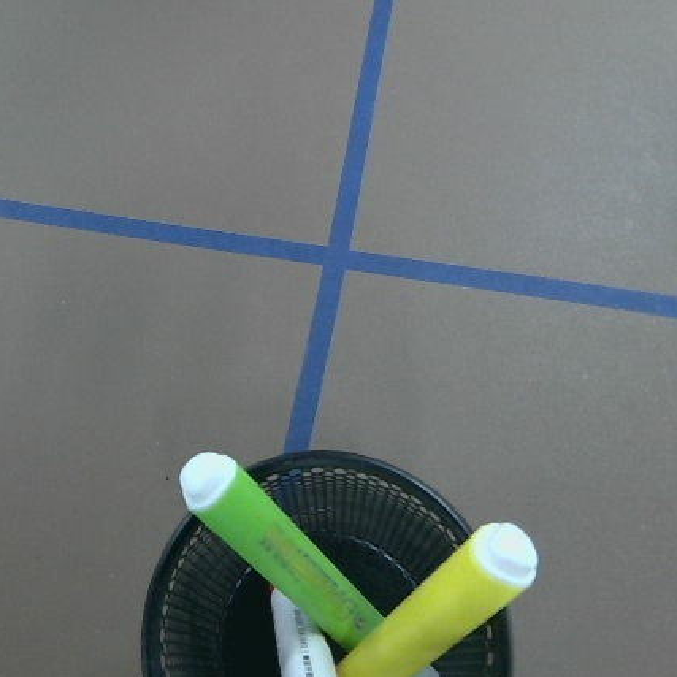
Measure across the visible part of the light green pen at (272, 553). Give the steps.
Real size ≈ 1.5 cm
Edge pixels: (256, 570), (298, 528)
Apparent size = √((298 - 256)² + (570 - 528)²) = 59 px
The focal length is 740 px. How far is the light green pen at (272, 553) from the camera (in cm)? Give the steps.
Distance from the camera = focal length × real size / apparent size = 740 × 1.5 / 59 = 18.8 cm
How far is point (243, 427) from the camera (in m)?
0.31
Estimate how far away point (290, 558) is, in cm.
18.6
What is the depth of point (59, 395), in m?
0.32
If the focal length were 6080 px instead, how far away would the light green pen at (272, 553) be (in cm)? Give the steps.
Distance from the camera = focal length × real size / apparent size = 6080 × 1.5 / 59 = 154.6 cm
